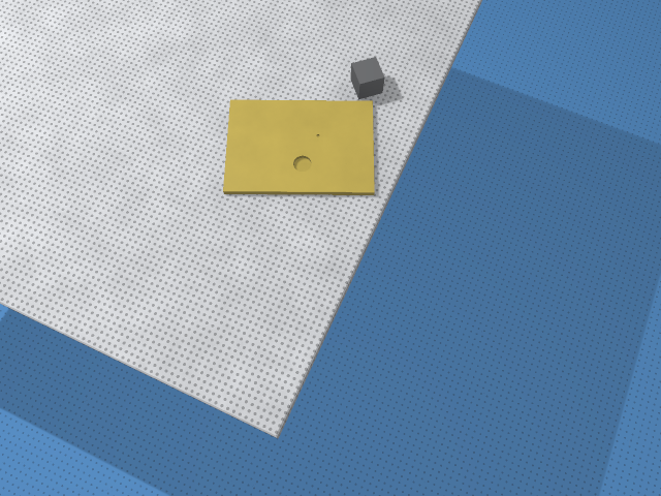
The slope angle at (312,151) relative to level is 1 deg.
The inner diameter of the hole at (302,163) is 1.0 inches.
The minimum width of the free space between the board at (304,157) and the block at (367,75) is 0.3 inches.
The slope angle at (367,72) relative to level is 0 deg.
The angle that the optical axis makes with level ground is 69 deg.
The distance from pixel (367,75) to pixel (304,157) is 6.1 inches.
